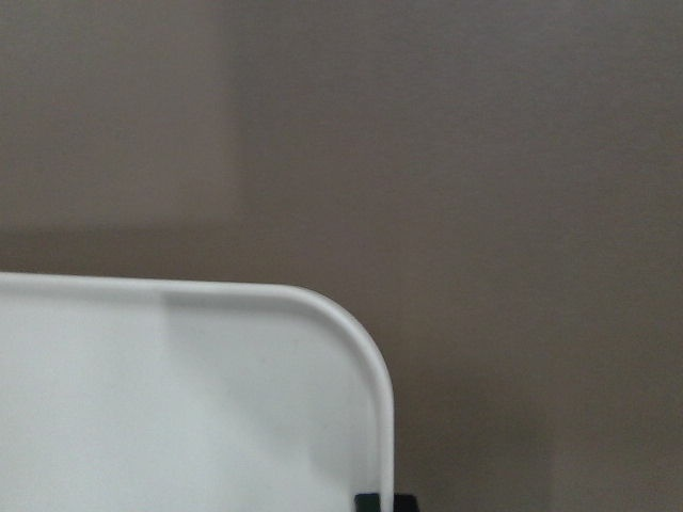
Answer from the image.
Report the depth value at pixel (202, 173).
A: 0.387 m
B: 0.045 m
C: 0.189 m
D: 0.093 m

C

Distance of pixel (124, 276) from the lens?
A: 0.202 m
B: 0.348 m
C: 0.601 m

A

what is distance of pixel (155, 134) to the camera
A: 0.042 m
B: 0.193 m
C: 0.020 m
D: 0.090 m

B

Pixel (62, 267) vs pixel (354, 43): how much deeper into the scene is the first?
A: 0.038 m
B: 0.072 m

A

how far away is pixel (189, 198) from the camera in this shot
A: 0.113 m
B: 0.039 m
C: 0.066 m
D: 0.192 m

D

